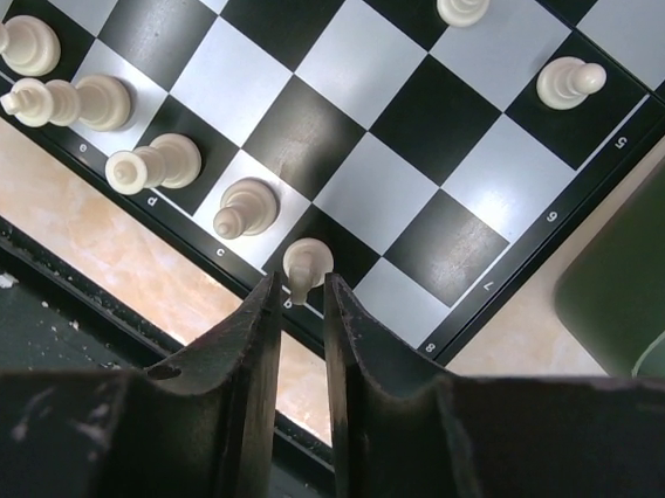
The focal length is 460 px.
Question: Which is closer to the manipulator's fingertips, the board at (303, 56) or the white pawn at (568, 80)?
Answer: The board.

